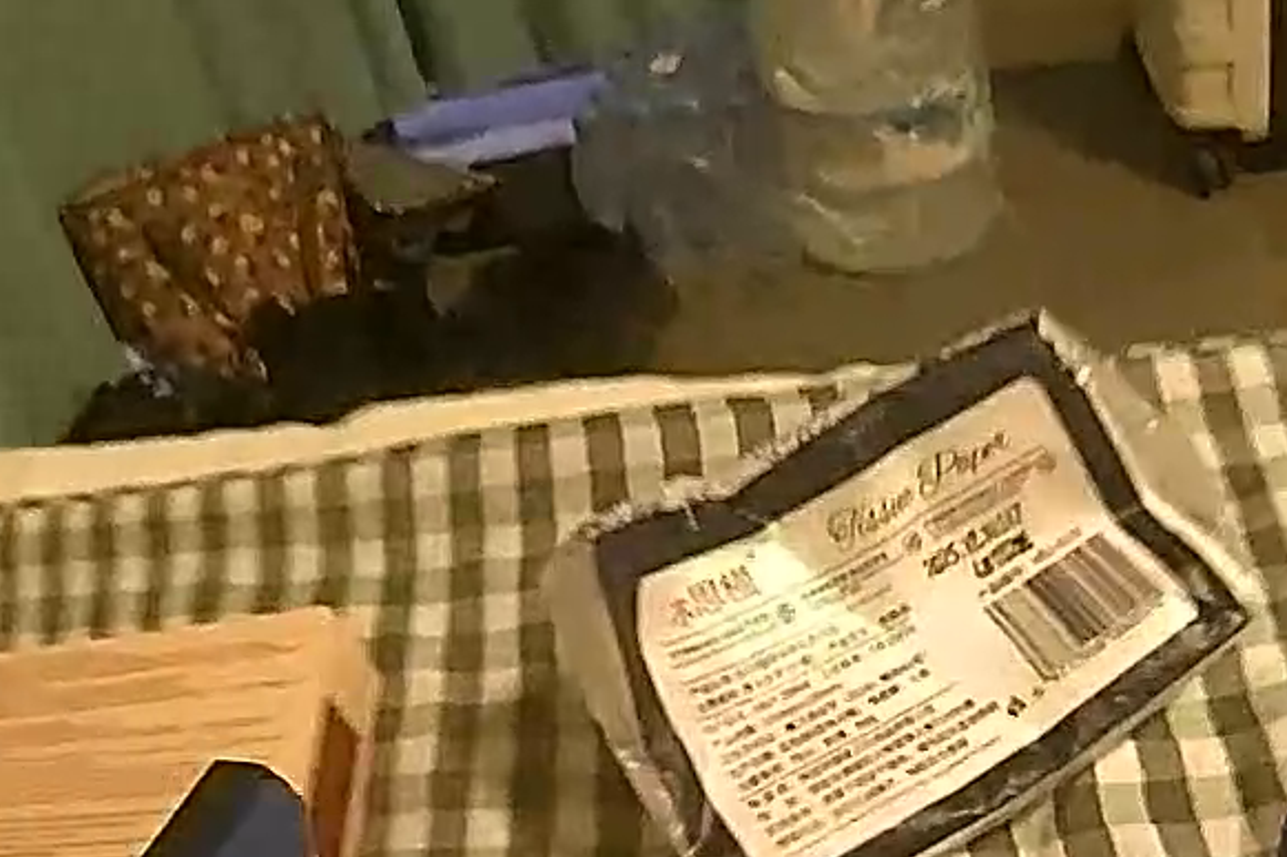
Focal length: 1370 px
Question: Can I get the width of the tissue paper pack?
Answer: 8.3 centimetres

Question: If I'm looking through this camera, how far away is the tissue paper pack?
Answer: 26.2 centimetres

